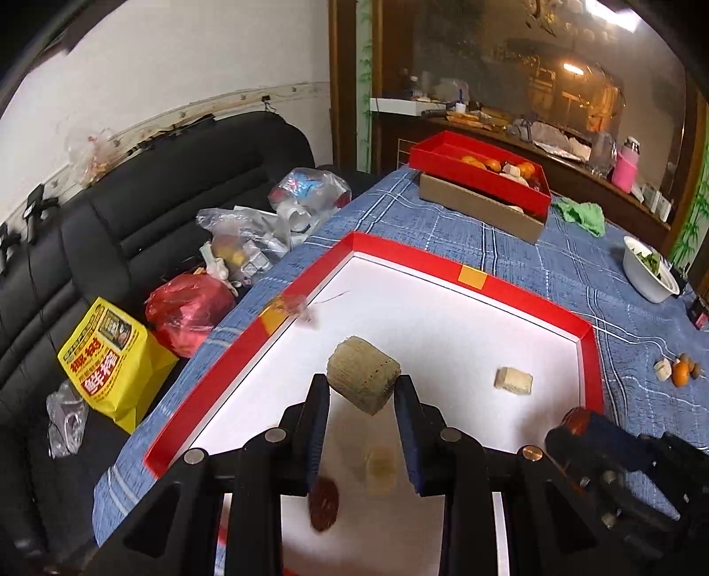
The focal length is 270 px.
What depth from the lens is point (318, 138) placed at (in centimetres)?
127.5

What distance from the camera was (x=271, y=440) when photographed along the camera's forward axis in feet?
0.25

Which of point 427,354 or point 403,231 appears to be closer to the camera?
point 427,354

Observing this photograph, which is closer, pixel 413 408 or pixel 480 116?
pixel 413 408

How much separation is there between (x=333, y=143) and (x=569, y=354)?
139.6 centimetres

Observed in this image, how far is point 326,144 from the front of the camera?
1324 mm

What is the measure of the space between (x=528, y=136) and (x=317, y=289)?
94.3 cm

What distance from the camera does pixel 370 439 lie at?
6.01 inches

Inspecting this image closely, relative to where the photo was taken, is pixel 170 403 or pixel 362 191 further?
pixel 362 191

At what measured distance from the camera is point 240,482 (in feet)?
0.19

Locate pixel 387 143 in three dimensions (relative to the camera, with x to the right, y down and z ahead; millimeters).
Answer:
(134, -722, 991)

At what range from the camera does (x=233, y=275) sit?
27.30 inches

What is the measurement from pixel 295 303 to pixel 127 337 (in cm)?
51.7

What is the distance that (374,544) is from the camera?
0.11 meters

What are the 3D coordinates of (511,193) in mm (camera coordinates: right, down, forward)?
(231, -180, 332)

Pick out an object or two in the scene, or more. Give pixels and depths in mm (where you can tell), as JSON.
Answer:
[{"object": "pale cylindrical chunk", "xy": [364, 380], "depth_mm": 106}, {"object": "red tray", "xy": [592, 355]}]

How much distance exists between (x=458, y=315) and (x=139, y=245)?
915mm

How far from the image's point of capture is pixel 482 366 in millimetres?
189
